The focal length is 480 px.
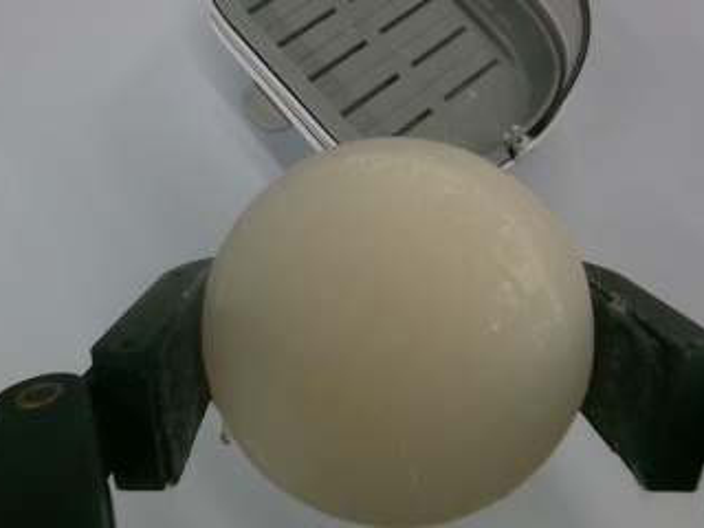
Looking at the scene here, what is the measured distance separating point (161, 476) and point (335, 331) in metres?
0.034

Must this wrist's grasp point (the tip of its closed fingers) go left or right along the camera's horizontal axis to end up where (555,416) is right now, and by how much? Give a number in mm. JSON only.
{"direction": "right", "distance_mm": 25}

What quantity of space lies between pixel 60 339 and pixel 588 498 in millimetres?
219

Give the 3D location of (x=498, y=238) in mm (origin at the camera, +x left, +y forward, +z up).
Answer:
(-22, 73, 4)

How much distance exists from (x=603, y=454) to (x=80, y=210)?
0.232m

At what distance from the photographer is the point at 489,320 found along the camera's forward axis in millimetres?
72

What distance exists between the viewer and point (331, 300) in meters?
0.074

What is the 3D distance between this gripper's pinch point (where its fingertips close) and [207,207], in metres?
0.115

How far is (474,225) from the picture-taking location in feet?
0.241

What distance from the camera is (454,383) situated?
7.3cm

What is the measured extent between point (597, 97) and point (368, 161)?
15.1 centimetres

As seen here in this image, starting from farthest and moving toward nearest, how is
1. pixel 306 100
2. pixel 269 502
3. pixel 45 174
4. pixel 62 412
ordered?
pixel 45 174
pixel 269 502
pixel 306 100
pixel 62 412

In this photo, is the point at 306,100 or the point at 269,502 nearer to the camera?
the point at 306,100

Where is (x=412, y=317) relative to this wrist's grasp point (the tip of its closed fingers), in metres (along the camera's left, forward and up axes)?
(-0.002, -0.040, 0.000)

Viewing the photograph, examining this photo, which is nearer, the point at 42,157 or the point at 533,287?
the point at 533,287

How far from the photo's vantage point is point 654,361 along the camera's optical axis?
0.071m

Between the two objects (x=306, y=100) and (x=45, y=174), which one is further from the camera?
(x=45, y=174)

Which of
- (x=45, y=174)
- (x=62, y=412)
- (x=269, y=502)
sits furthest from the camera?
(x=45, y=174)

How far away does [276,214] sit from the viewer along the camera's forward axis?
78 mm

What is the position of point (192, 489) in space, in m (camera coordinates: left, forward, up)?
(0.064, 0.189, -0.090)

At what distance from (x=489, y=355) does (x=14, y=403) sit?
6.7 centimetres

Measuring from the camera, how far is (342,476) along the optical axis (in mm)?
77

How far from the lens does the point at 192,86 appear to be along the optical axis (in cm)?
20.5

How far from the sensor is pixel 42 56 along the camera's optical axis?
21.6 centimetres

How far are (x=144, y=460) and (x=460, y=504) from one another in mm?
49

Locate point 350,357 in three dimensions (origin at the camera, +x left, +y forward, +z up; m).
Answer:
(0.000, 0.074, -0.015)

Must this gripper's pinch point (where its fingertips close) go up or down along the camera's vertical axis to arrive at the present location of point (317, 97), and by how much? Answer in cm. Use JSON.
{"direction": "up", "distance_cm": 6.3}
